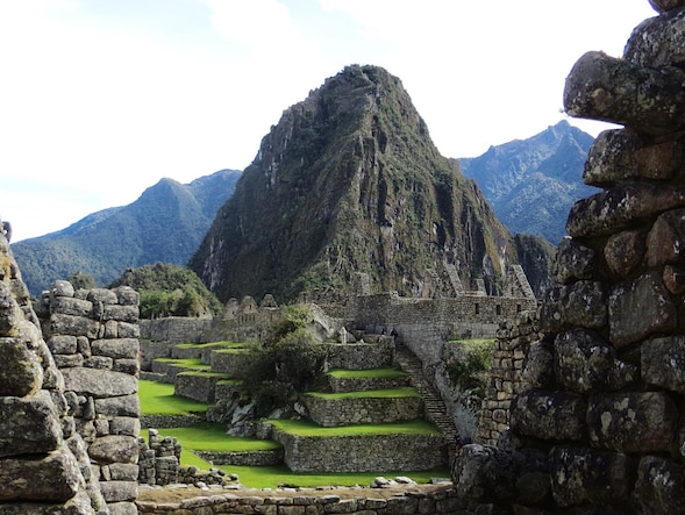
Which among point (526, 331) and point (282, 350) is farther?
point (282, 350)

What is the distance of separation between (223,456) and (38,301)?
16.6m

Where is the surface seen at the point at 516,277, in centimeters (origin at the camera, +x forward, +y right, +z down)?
(3617, 777, 88)

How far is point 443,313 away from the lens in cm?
3104

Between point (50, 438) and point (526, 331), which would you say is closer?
point (50, 438)

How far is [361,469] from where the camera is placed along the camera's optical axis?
25057 mm

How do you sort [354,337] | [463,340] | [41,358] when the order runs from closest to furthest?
[41,358] → [463,340] → [354,337]

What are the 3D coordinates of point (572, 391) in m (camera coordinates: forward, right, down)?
(4.13, 1.17, 0.68)

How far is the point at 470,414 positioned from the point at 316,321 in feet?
42.9

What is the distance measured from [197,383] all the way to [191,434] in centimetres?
914

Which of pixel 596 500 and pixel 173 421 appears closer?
pixel 596 500

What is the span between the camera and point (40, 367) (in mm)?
3755

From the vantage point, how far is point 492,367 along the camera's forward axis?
9089 mm

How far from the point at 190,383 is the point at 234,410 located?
287 inches

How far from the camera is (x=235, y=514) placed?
369 inches

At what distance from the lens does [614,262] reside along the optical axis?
399 centimetres

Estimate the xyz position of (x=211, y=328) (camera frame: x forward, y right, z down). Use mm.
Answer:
(61643, -9971, 5384)

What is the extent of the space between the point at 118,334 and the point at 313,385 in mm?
23450

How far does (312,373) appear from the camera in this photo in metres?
32.7

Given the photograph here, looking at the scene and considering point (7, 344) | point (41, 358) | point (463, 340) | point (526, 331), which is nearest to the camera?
point (7, 344)

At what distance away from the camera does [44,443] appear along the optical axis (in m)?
3.57

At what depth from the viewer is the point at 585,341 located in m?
4.05

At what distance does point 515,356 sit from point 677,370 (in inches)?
199
